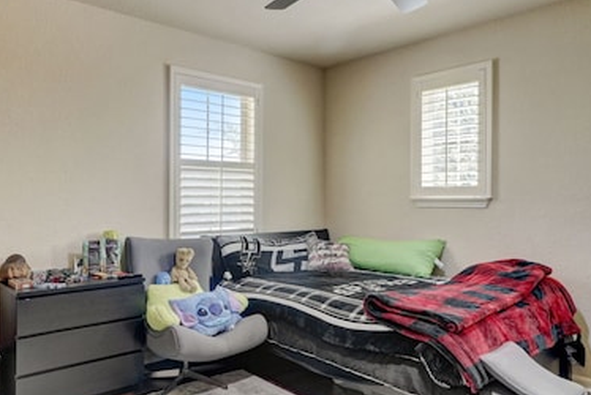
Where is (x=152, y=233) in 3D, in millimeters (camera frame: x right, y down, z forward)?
(-1130, 280, 3695)

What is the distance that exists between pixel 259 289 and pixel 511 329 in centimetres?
162

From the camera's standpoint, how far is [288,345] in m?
3.06

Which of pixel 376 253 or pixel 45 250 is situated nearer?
pixel 45 250

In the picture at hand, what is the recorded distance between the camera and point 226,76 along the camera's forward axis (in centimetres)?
419

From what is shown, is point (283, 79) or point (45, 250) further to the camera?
point (283, 79)

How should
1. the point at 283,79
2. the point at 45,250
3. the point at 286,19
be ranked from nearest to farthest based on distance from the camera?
the point at 45,250 → the point at 286,19 → the point at 283,79

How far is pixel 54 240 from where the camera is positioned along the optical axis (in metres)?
3.16

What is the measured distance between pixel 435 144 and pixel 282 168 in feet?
4.62

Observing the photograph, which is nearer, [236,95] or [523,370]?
[523,370]

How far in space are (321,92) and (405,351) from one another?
3.29m

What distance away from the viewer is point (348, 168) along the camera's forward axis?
487 cm

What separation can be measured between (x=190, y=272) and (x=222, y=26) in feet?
6.38

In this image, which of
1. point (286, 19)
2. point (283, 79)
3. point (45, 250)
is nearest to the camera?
point (45, 250)

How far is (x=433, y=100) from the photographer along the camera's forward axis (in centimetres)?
421

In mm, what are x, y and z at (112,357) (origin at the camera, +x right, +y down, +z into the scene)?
(-1145, 1003, 2891)

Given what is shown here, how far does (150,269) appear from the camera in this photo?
11.0 feet

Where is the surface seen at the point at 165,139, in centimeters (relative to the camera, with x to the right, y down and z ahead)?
(-104, -45, 376)

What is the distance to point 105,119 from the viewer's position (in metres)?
3.44

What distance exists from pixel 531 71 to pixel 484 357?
2346 millimetres

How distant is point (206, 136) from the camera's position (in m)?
4.04

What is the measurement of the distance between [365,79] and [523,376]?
3.23 m

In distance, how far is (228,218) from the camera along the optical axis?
166 inches
